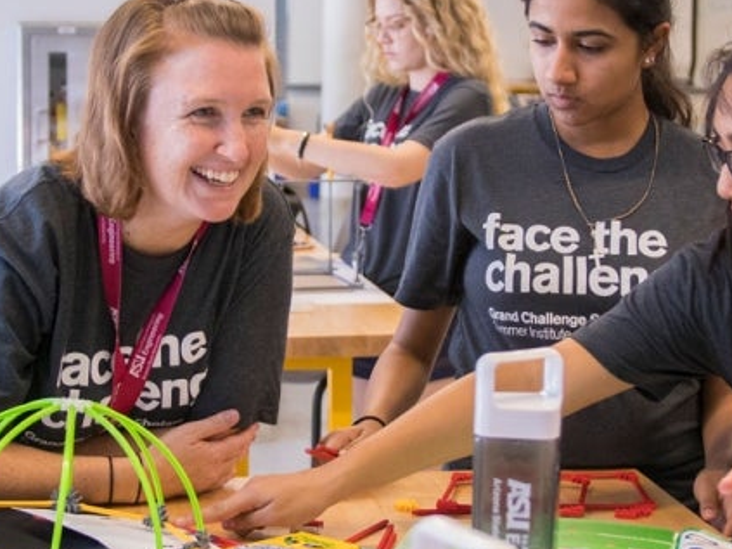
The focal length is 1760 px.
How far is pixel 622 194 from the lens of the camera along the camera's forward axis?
287cm

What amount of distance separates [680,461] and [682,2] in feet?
27.5

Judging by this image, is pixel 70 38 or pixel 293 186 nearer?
pixel 70 38

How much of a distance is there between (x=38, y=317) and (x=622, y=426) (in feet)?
3.13

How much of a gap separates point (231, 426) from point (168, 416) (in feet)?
0.37

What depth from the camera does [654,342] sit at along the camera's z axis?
92.4 inches

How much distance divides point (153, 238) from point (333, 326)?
1537 millimetres

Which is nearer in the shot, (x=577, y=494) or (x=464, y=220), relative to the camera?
(x=577, y=494)

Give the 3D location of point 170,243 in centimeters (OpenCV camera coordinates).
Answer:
(-27, -4, 242)

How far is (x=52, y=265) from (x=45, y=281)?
23 millimetres

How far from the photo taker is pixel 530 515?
164 centimetres

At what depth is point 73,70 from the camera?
6354 millimetres

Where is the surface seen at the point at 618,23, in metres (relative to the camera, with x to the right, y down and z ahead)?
(0.41, -0.41, 2.87)

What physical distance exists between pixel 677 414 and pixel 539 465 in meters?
1.17

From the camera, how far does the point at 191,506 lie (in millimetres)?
2189

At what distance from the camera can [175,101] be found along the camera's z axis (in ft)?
7.80

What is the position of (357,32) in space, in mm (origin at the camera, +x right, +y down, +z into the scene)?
(-47, -1327, 9682)

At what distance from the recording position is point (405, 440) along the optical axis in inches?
89.9

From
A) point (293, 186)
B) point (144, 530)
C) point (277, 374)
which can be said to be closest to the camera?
point (144, 530)

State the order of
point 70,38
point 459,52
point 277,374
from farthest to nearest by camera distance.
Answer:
point 70,38 > point 459,52 > point 277,374

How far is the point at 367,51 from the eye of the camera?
602cm

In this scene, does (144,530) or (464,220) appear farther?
(464,220)

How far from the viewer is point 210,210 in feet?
7.82
